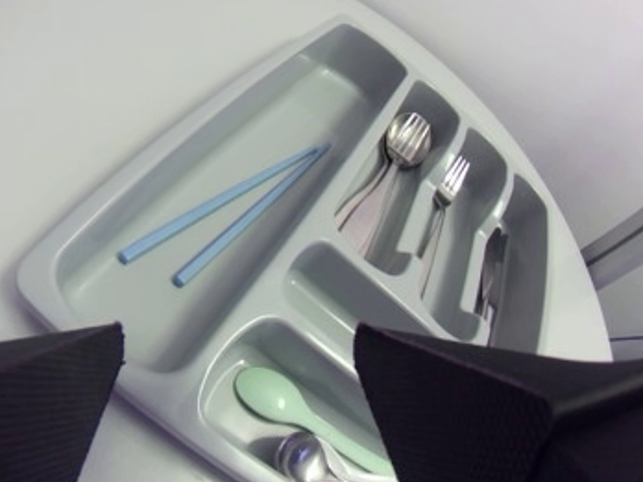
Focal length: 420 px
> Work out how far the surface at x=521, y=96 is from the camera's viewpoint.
about 63.2 centimetres
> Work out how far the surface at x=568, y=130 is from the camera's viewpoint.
about 64.6 centimetres
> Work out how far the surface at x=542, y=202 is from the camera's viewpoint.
about 38.7 centimetres
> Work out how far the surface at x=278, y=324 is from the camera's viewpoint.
about 18.7 centimetres
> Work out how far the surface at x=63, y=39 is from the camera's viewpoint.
about 24.6 centimetres
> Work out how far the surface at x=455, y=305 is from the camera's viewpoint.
about 28.9 centimetres
